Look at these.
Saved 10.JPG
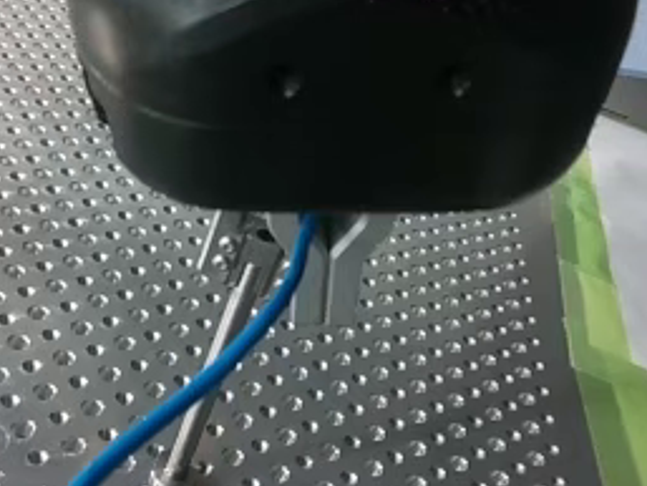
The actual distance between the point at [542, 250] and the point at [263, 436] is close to 0.289 metres.
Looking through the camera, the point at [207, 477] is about 0.295 metres away.
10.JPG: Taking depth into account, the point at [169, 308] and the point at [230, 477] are 0.097 metres apart.
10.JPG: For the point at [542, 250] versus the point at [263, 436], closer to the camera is the point at [263, 436].
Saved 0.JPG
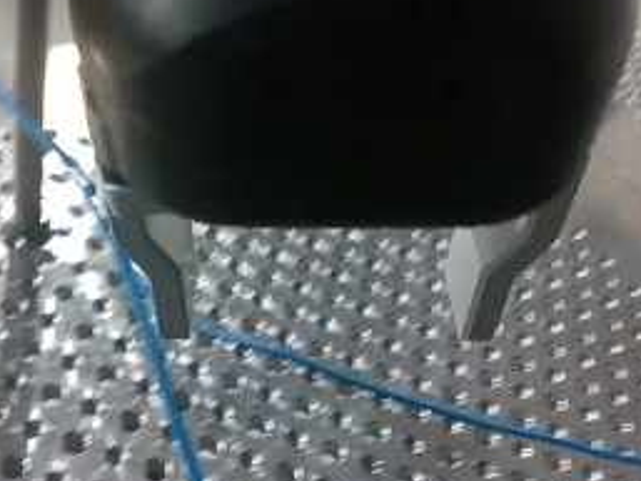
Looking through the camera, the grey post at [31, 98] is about 0.262 metres away.
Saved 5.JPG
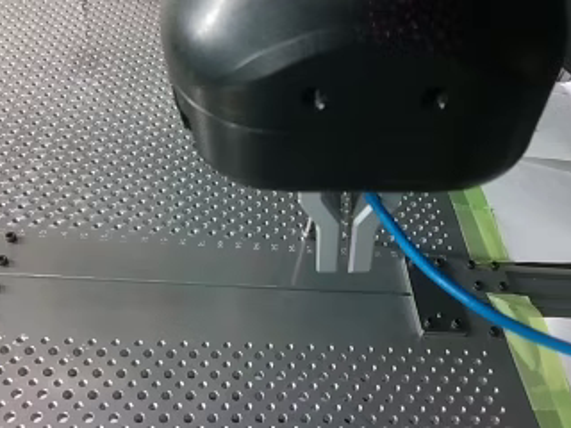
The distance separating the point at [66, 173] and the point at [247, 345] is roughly 0.297 metres.
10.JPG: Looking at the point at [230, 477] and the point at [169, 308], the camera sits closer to the point at [230, 477].
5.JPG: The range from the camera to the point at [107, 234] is 0.580 metres.
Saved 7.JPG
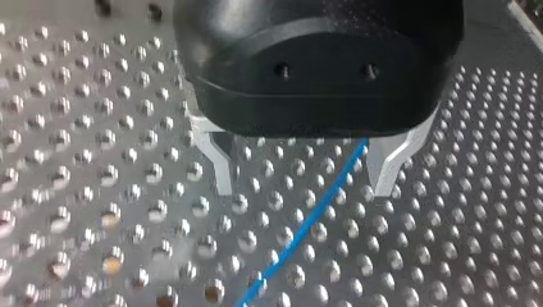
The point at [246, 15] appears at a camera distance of 0.072 metres.
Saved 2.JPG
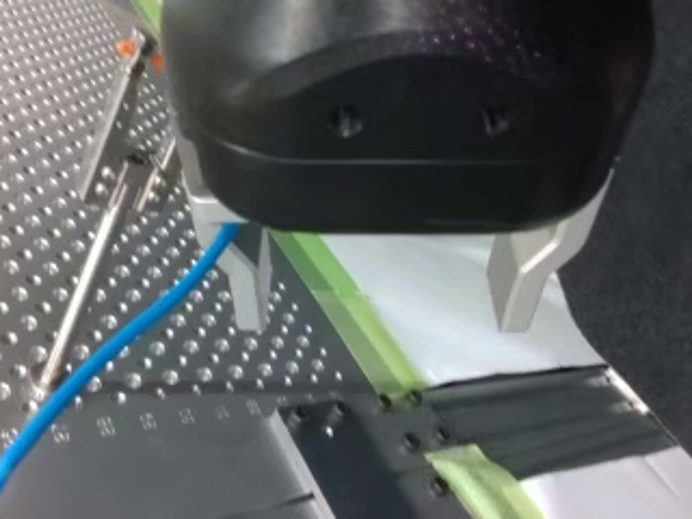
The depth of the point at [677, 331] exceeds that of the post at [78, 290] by 0.354 metres.
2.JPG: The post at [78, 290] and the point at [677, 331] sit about 0.548 metres from each other.
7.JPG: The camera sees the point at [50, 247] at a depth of 0.158 metres.
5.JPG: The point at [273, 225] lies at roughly 0.623 metres from the camera.
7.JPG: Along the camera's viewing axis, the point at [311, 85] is 0.080 metres out.
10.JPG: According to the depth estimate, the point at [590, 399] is 0.423 metres from the camera.
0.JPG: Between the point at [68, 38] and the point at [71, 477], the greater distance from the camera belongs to the point at [68, 38].
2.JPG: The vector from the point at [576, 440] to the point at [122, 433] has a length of 0.356 metres.
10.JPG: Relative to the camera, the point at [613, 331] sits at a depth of 0.487 metres.
